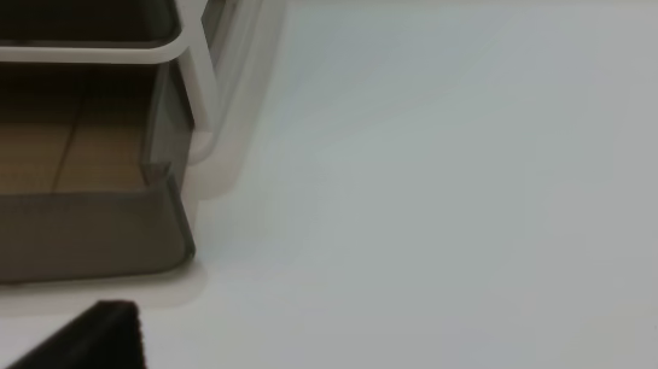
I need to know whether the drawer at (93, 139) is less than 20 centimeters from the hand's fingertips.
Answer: No.
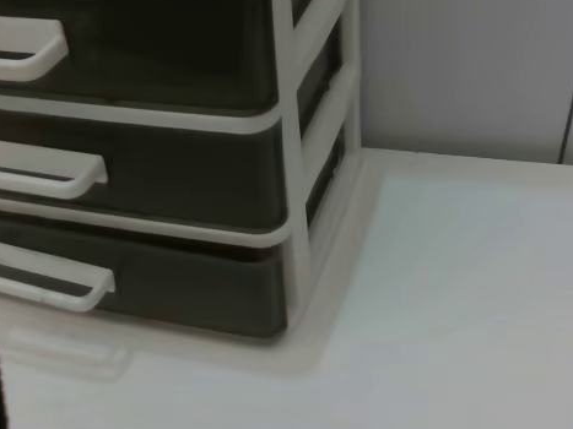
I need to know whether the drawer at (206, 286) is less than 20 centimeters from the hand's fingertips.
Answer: No.
